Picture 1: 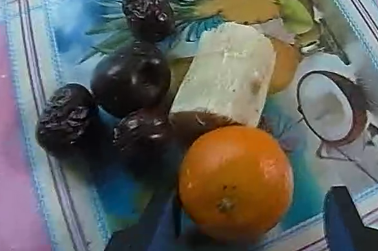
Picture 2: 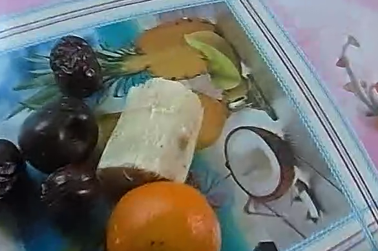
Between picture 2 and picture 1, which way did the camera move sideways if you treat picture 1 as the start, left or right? right
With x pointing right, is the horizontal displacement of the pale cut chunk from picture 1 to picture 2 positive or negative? negative
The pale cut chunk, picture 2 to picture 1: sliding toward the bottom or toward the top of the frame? toward the top
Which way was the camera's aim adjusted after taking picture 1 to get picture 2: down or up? up
